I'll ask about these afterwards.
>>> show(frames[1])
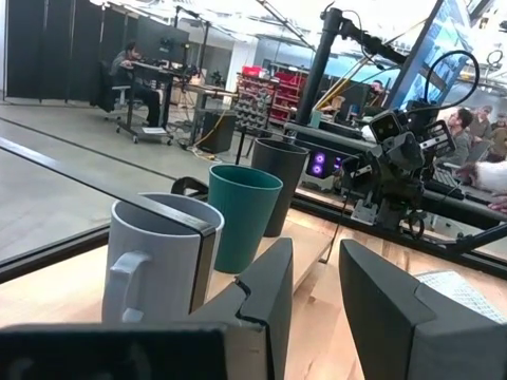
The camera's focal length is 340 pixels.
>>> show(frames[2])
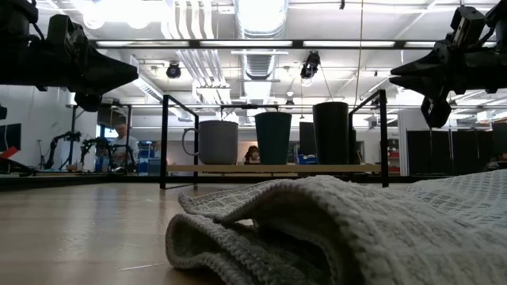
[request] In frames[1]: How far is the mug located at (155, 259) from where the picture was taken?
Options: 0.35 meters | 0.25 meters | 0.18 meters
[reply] 0.25 meters
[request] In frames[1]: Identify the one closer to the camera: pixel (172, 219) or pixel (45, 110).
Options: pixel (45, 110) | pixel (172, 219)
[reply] pixel (172, 219)
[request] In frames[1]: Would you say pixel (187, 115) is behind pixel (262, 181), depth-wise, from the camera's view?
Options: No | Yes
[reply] Yes
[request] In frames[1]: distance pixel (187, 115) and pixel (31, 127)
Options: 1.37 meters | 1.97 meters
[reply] 1.97 meters
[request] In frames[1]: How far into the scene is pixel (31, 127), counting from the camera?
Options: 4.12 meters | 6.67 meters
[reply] 4.12 meters
